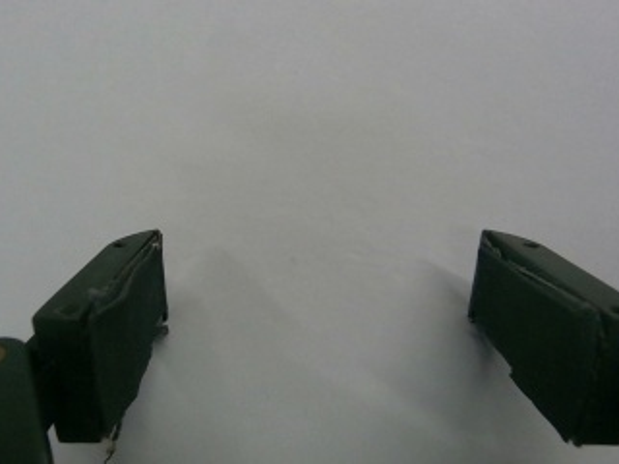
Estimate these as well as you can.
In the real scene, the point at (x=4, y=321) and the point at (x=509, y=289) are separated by 11.5 centimeters, point to point.
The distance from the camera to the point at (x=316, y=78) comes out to 14.6 centimeters.
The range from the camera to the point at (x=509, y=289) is 7.9 centimeters.
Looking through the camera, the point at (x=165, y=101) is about 13.7 centimeters away.
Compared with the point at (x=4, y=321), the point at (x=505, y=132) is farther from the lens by 3.9 centimeters.
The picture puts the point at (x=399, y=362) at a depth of 10.0 centimeters.
